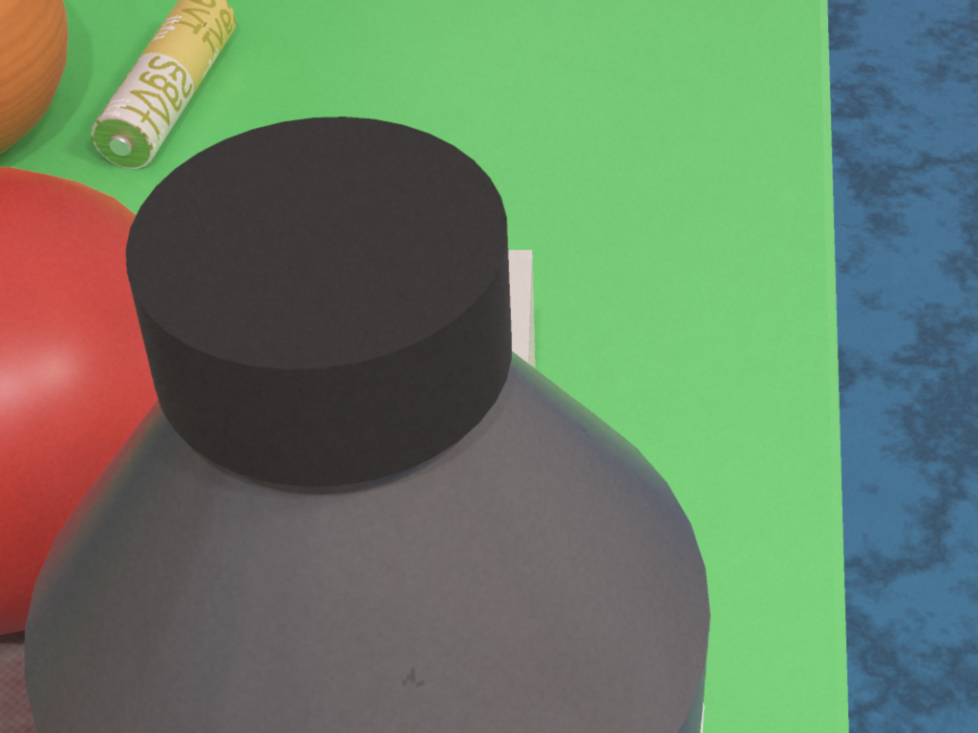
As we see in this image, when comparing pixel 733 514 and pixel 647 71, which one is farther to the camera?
pixel 647 71

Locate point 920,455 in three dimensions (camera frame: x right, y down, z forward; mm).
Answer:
(324, 67, 1368)

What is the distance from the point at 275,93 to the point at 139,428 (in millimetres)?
259

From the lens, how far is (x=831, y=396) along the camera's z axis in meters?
0.342

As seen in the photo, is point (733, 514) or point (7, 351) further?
point (733, 514)

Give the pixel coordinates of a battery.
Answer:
(162, 82)

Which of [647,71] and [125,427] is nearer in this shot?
[125,427]

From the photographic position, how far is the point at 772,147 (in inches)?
15.53

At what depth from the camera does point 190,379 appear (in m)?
0.138

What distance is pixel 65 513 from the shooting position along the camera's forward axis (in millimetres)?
269

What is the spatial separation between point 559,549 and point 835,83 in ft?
5.238

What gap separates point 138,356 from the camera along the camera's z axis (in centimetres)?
27.3

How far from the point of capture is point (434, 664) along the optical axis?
150 mm

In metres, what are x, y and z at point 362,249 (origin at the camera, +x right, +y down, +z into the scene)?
(-0.010, -0.009, 0.142)

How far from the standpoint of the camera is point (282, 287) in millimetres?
139

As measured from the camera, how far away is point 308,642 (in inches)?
5.84
